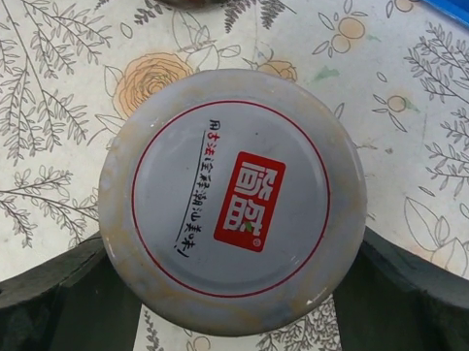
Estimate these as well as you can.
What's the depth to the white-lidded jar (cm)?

9 centimeters

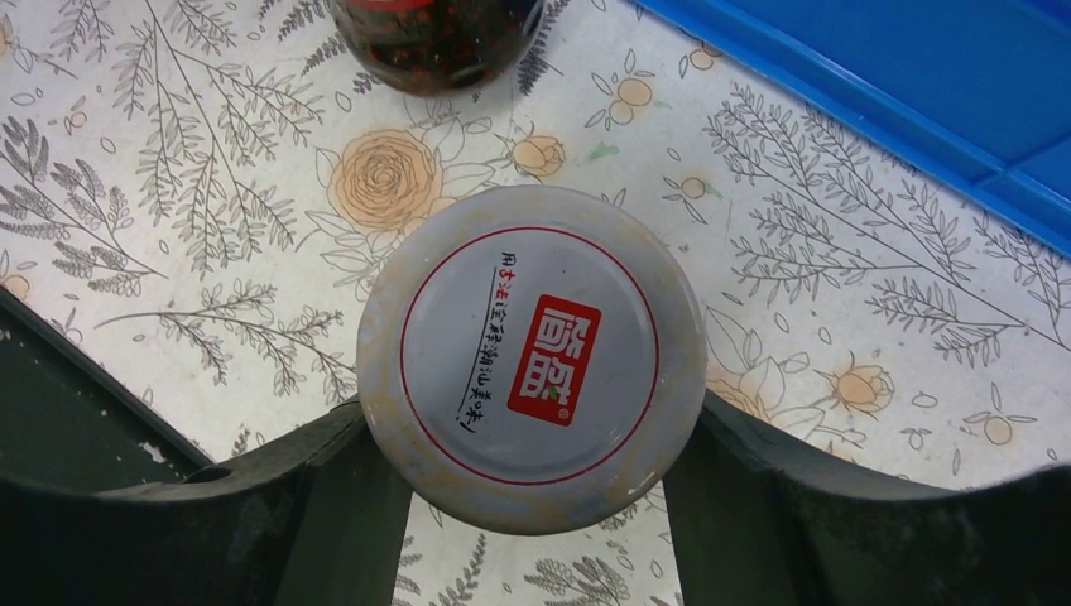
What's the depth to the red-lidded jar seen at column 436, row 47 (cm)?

16 centimeters

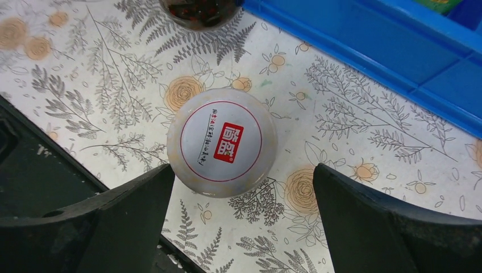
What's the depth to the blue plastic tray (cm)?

18 centimeters

